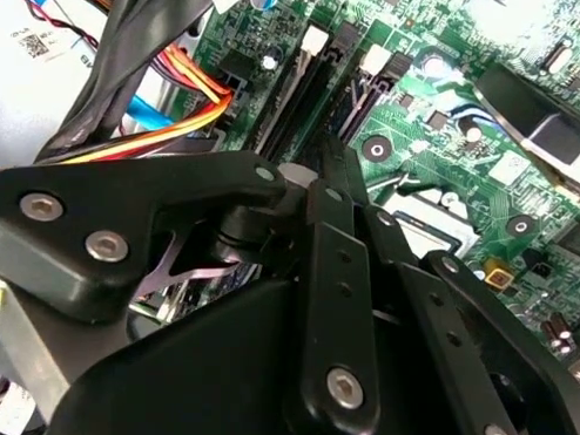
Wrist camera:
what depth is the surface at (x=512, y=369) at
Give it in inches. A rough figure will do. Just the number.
4
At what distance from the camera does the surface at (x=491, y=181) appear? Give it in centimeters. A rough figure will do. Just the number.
19
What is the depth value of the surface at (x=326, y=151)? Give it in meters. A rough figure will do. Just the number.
0.16
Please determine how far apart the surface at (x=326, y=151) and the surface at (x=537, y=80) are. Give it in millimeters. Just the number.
85
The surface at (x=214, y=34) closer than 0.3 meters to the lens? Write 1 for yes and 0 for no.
1
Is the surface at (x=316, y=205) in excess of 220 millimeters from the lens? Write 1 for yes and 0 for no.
0
